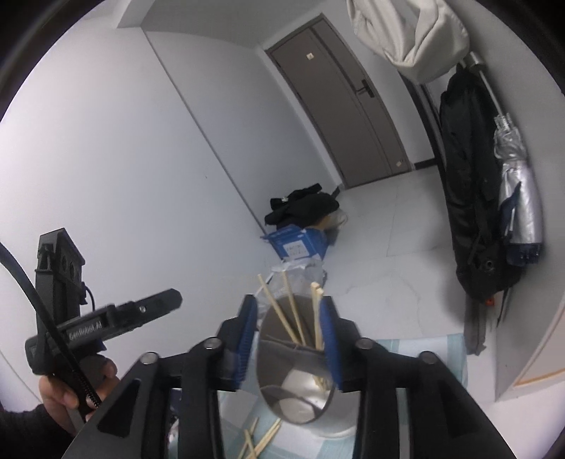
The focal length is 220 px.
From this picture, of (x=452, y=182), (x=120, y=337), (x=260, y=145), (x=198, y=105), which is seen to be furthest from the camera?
(x=260, y=145)

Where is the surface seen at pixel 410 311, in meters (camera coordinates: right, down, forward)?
(0.492, 0.272, 0.752)

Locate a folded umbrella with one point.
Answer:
(519,212)

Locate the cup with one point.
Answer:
[293,388]

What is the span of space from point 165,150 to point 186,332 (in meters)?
1.01

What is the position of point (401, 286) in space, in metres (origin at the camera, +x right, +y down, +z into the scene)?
(0.518, 0.192, 0.888)

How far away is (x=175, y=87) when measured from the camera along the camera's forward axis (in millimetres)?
1066

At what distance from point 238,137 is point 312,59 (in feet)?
4.56

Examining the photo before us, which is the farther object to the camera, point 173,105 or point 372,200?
point 372,200

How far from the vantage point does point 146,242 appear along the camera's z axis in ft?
2.92

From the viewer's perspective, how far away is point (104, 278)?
2.308 feet

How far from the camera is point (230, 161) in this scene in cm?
136.3

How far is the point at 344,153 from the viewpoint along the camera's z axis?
7.456 feet

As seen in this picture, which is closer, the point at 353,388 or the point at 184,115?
the point at 353,388

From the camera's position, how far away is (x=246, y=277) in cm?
130.3

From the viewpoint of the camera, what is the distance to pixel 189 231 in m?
1.08

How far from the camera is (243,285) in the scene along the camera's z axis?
1.27 meters

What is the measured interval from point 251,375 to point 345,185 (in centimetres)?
246.9

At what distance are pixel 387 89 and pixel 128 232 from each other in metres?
2.40
